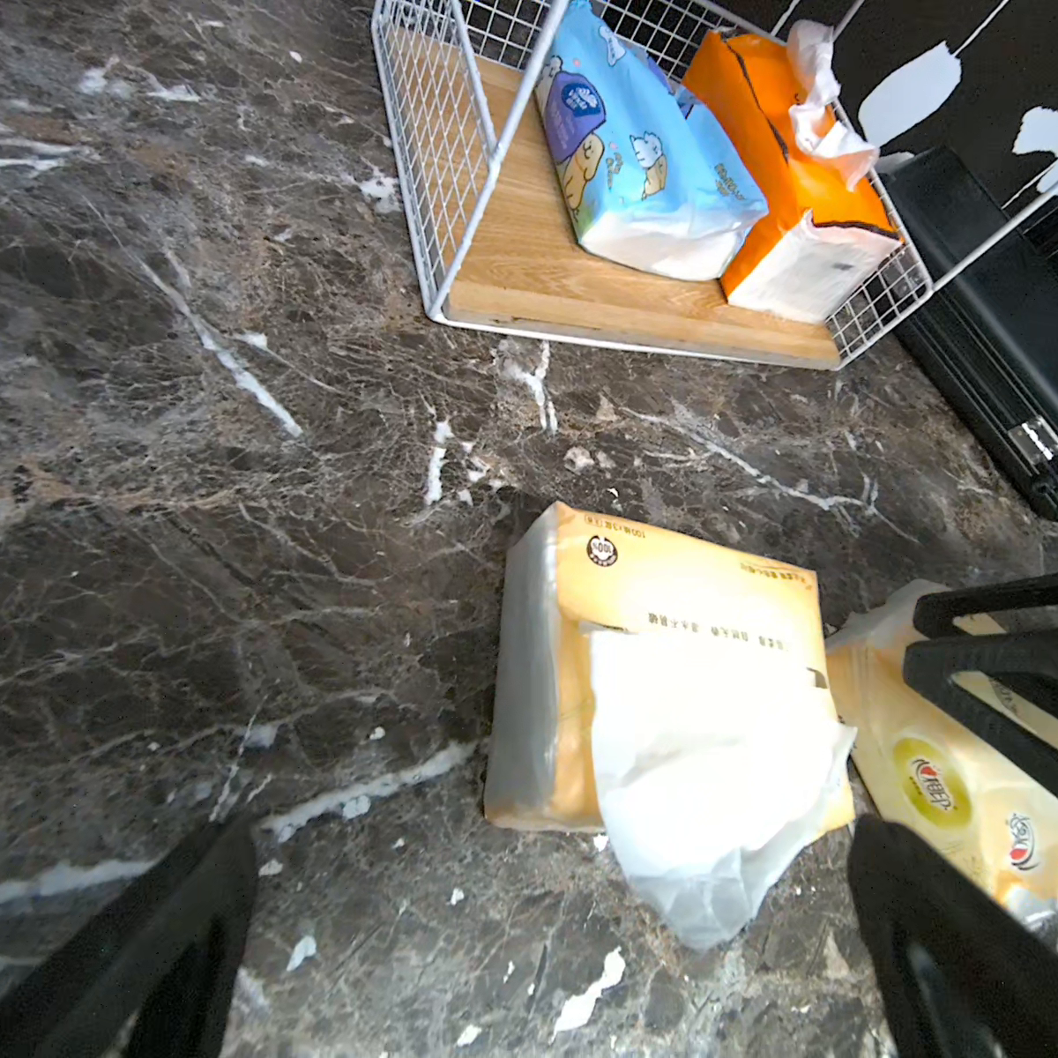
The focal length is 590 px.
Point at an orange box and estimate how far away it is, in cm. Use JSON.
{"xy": [822, 240], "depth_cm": 33.7}
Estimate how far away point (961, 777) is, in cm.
24.6
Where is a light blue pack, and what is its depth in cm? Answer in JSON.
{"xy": [663, 196], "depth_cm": 31.2}
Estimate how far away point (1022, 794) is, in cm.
24.7
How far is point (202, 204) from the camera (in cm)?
24.7
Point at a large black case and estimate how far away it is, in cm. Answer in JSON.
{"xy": [1004, 339], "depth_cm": 44.8}
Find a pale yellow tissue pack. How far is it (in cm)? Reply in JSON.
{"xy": [945, 784], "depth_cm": 25.2}
